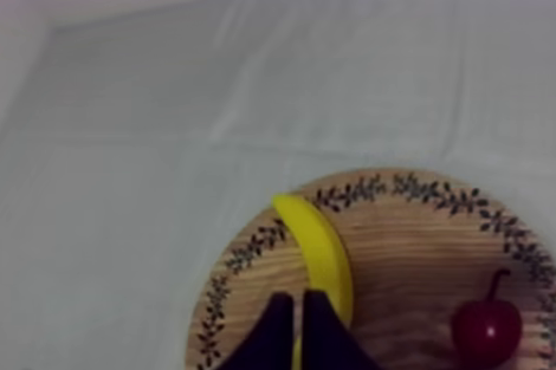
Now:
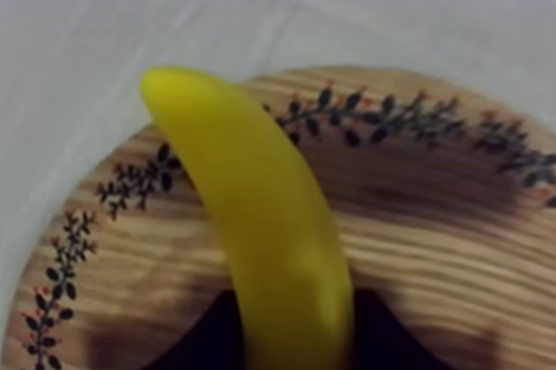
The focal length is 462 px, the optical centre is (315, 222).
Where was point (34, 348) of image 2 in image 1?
[205, 349]
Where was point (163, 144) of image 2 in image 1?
[253, 234]
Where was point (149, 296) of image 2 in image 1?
[261, 306]
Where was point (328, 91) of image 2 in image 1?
[319, 190]
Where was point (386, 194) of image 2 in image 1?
[358, 228]
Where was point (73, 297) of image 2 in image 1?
[223, 317]
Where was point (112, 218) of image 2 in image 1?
[236, 274]
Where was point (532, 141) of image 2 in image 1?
[421, 180]
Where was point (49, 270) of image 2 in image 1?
[207, 308]
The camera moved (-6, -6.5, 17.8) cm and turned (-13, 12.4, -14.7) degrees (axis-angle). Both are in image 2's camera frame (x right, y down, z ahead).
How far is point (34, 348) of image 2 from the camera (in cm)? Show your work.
In image 1: (205, 349)
Lens distortion: too large to triangulate
Depth by eye: about 16.9 cm
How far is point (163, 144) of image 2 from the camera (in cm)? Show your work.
In image 1: (253, 234)
Lens distortion: too large to triangulate
Depth by eye: about 17.6 cm
